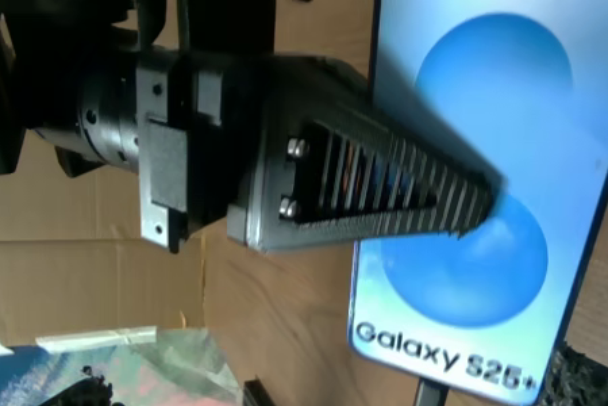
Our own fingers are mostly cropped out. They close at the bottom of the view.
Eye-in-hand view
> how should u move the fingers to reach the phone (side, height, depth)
5.7 centimetres to the right, 6.2 centimetres up, 6.1 centimetres forward
